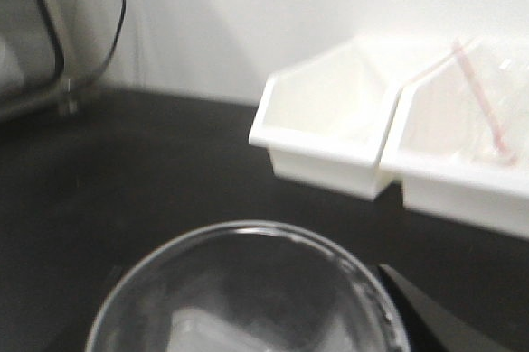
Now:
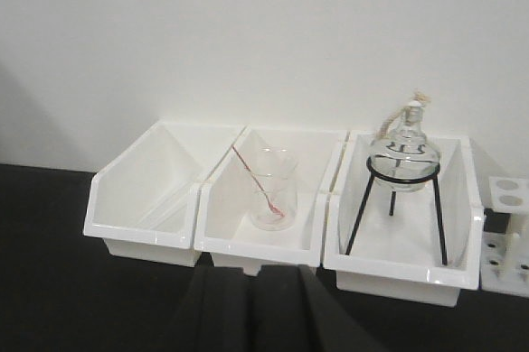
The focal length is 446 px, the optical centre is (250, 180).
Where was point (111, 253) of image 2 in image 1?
[276, 173]
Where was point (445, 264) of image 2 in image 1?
out of view
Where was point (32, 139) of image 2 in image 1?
[217, 68]
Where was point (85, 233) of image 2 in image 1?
[250, 140]
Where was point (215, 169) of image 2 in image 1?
[425, 73]
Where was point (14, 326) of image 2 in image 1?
[163, 222]
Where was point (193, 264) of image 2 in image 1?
[373, 197]
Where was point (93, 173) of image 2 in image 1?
hidden
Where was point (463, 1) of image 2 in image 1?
out of view
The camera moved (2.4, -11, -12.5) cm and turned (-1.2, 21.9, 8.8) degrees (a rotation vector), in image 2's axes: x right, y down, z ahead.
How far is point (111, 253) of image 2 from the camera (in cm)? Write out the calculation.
Match in image 1: (276, 173)
Lens distortion: small
With the camera's turn undone = (276, 173) rotated by (1.2, -21.9, -8.8) degrees = (99, 173)
Disparity in y = 173 − 253 = -80 px
Pixels from centre = 173 − 180 = -7 px
Depth = (focal length × move down − pixels from centre × move ahead) / disparity = (446 × (-11) − (-7) × (-12.5)) / (-80) = (-4906 − 87.5) / (-80) = -4993.5 / (-80) = 62.4 cm
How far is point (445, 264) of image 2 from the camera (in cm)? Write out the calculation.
Match in image 1: out of view, so can't triangulate
Depth by eye ≈ 54.2 cm
